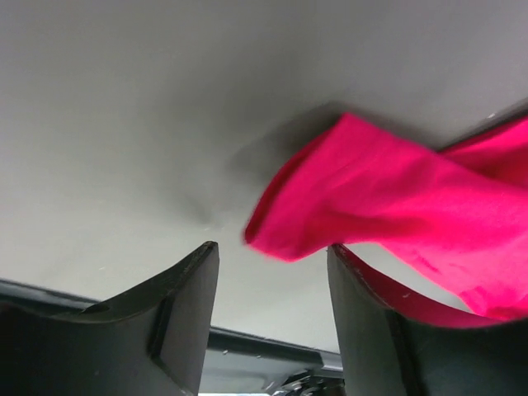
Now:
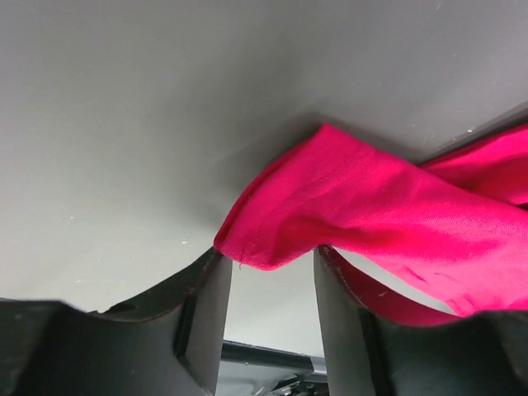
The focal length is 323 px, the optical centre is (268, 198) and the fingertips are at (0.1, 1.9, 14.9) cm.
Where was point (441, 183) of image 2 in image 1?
[461, 170]
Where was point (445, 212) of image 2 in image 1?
[465, 199]
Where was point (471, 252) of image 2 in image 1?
[488, 241]
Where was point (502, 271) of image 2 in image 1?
[516, 262]
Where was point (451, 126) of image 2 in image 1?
[472, 112]
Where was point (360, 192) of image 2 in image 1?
[381, 181]
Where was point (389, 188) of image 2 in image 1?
[409, 176]
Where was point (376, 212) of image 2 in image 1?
[397, 201]
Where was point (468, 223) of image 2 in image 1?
[487, 210]
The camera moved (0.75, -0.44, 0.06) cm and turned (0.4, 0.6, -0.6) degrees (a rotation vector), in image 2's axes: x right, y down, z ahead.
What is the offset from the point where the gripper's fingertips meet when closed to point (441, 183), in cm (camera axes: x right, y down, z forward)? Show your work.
In image 1: (461, 170)
Lens distortion: small
With the camera's turn undone = (461, 170) rotated by (-0.4, -0.6, 0.6) degrees = (457, 174)
Parallax in x = 457 - 441 = 16 px
Pixels from centre = 457 - 268 = 189 px
Depth = (focal length · move right - pixels from centre · move ahead) / parallax = (323 · 0.75 - 189 · 0.06) / 16 = (242.25 - 11.34) / 16 = 230.91 / 16 = 14.4 cm
Right of the camera = (x - centre x) · depth / focal length = (441 - 268) · 14.4 / 323 = 7.7 cm
Down from the camera = (y - centre y) · depth / focal length = (183 - 198) · 14.4 / 323 = -0.7 cm
From the fingertips = (right, down, depth) - fingertips = (7.7, -0.7, 14.4) - (0.1, 1.9, 14.9) = (7.6, -2.6, -0.5) cm
Between the fingers? no
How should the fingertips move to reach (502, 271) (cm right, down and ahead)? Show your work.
In image 1: (516, 262)
Lens distortion: small
With the camera's turn undone = (516, 262) rotated by (-0.4, -0.6, 0.6) degrees = (510, 266)
Parallax in x = 510 - 502 = 8 px, too small to triangulate
Estimated depth ≈ 21.3 cm
Right of the camera ≈ 15.7 cm
Down from the camera ≈ 4.9 cm
From the fingertips = (right, down, depth) - fingertips = (15.7, 4.9, 21.3) - (0.1, 1.9, 14.9) = (15.6, 3.0, 6.4) cm
Between the fingers? no
